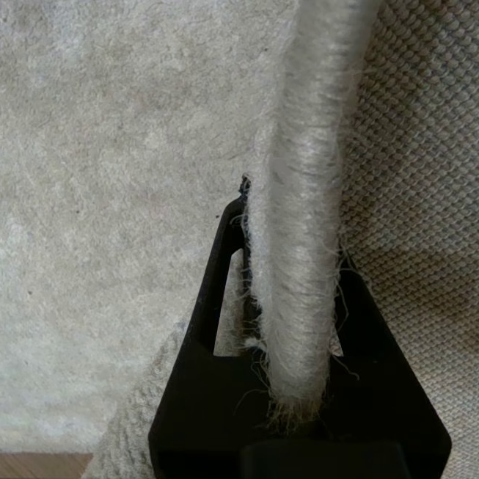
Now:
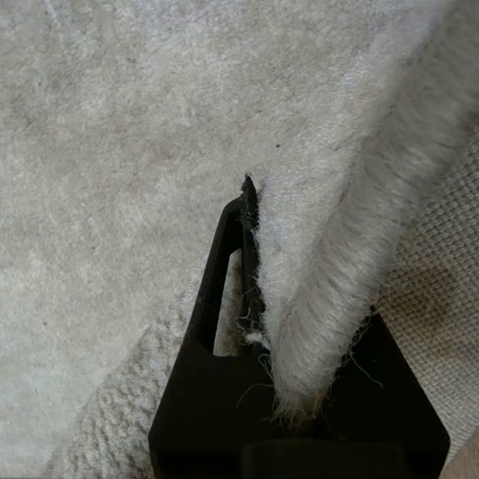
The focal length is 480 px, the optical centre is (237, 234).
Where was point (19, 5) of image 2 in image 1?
out of view
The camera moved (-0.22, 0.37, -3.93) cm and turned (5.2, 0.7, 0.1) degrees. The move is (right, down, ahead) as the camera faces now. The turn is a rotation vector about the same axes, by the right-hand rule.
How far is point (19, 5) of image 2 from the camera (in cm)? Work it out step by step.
Same point in image 1: out of view, so can't triangulate
Estimated depth ≈ 27.5 cm
